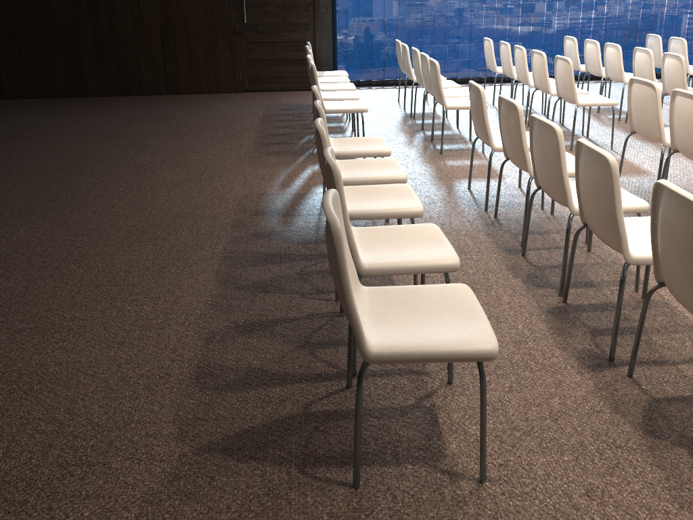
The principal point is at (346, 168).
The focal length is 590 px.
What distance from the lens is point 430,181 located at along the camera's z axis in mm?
4965

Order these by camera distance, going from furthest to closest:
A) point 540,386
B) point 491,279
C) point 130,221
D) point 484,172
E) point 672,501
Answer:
point 484,172 → point 130,221 → point 491,279 → point 540,386 → point 672,501

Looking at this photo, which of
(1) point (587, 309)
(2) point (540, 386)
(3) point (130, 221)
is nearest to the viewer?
(2) point (540, 386)

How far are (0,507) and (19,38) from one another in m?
8.79

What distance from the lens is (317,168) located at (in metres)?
5.38

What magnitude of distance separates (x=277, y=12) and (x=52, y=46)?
351cm

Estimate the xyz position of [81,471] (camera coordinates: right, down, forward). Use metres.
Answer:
(-0.89, 1.02, 2.00)

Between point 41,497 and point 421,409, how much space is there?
4.33 ft

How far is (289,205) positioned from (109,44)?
20.2ft

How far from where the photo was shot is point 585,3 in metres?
9.75

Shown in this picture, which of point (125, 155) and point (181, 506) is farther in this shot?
point (125, 155)

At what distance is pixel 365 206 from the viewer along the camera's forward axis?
3.10 m

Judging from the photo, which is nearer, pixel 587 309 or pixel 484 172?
pixel 587 309

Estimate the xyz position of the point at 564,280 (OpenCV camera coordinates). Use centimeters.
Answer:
(112, 58, 306)

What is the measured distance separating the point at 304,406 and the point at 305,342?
0.44 m

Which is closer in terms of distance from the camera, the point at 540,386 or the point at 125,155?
the point at 540,386

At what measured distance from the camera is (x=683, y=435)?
6.93ft

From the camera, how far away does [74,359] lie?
8.60ft

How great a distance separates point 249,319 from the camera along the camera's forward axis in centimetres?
291

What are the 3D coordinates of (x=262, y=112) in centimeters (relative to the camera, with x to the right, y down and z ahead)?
(-113, -76, 800)

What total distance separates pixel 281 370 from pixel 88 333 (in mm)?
1000

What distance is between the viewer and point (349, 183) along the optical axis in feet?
11.5

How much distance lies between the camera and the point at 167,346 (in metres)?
2.70
